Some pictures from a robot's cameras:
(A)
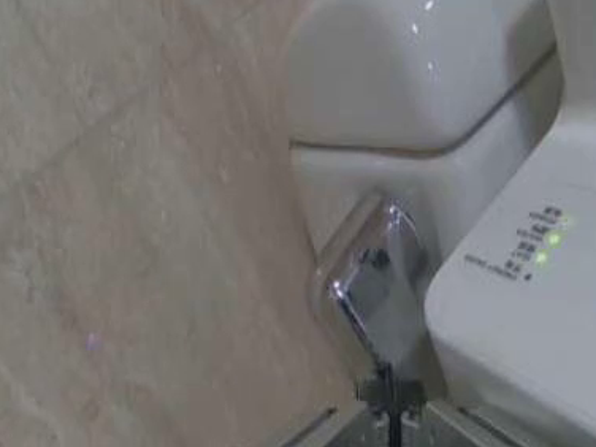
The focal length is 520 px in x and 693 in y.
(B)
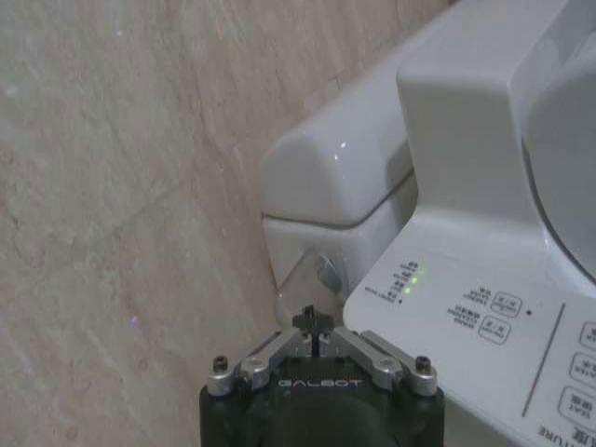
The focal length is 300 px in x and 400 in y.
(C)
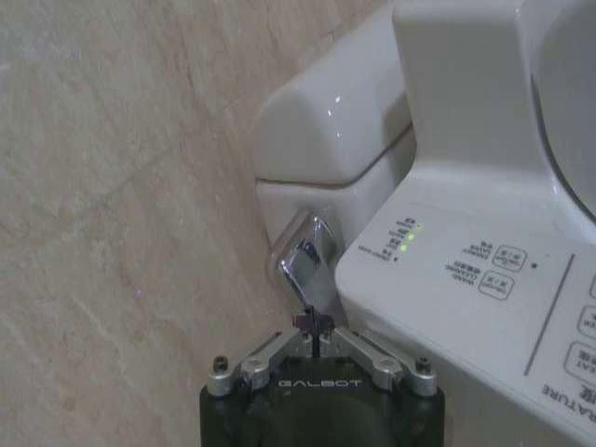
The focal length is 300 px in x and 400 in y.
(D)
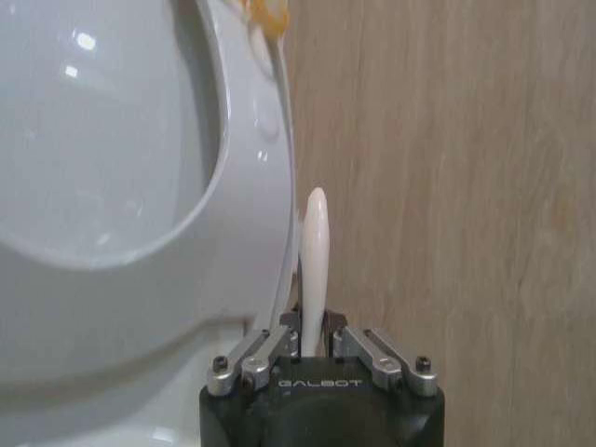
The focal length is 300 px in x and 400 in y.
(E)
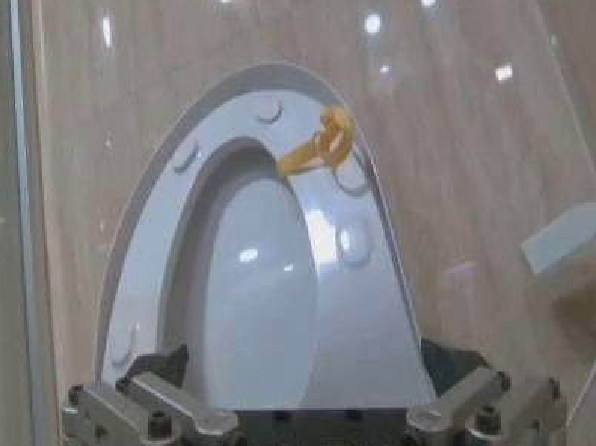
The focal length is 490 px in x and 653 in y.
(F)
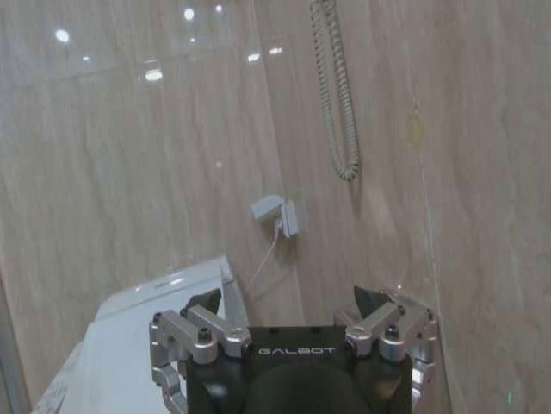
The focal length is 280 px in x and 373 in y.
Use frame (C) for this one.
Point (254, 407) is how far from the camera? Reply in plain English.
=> The camera's distance to point (254, 407) comes out to 118 mm.
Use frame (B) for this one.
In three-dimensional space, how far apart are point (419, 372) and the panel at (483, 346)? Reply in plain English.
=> Point (419, 372) and the panel at (483, 346) sit about 71 mm from each other.
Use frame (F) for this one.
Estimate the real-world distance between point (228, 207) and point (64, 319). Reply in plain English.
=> The estimated distance from point (64, 319) to point (228, 207) is 597 mm.
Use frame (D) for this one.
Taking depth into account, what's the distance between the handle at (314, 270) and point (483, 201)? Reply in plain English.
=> The straight-line distance between the handle at (314, 270) and point (483, 201) is 364 mm.
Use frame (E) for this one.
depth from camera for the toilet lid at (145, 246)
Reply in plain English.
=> By my estimate, the toilet lid at (145, 246) is 650 mm from the camera.
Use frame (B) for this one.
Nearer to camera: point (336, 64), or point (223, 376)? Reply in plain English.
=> Point (336, 64) and point (223, 376) differ in depth, and the closer of them is point (223, 376).
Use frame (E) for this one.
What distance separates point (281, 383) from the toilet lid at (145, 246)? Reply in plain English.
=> The toilet lid at (145, 246) lies at a distance from point (281, 383) of about 236 mm.
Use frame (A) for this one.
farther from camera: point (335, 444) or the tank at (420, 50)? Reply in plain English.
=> Comparing the tank at (420, 50) and point (335, 444), the more distant object is the tank at (420, 50).
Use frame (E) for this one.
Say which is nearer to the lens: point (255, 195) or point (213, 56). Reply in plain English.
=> Between point (255, 195) and point (213, 56), the one that comes first in depth is point (255, 195).
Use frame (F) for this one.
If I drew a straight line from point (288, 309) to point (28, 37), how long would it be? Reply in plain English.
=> A straight line from point (288, 309) to point (28, 37) would be 1078 mm long.
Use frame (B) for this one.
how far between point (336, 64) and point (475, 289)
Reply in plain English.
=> From point (336, 64) to point (475, 289) it is 387 mm.
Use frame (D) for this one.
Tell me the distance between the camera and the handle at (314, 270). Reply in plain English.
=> The camera's distance to the handle at (314, 270) comes out to 205 mm.
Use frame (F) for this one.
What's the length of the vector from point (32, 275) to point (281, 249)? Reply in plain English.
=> The estimated distance from point (281, 249) to point (32, 275) is 811 mm.
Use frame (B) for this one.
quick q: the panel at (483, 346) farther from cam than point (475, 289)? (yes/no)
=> No
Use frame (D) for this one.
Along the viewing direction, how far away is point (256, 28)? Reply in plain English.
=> Point (256, 28) has a depth from the camera of 346 mm.
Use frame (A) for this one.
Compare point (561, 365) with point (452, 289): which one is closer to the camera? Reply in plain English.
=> For point (561, 365) versus point (452, 289), closer to the camera is point (561, 365).
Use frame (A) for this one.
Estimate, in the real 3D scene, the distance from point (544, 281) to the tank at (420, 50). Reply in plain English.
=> From point (544, 281) to the tank at (420, 50) it is 122 mm.
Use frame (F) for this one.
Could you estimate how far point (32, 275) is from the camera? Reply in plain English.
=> The camera sees point (32, 275) at a depth of 881 mm.
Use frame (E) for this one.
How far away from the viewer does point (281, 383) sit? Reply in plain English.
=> From the lens, point (281, 383) is about 553 mm away.
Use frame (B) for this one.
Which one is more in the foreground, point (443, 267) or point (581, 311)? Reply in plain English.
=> Comparing point (443, 267) with point (581, 311), the nearer to the camera is point (581, 311).
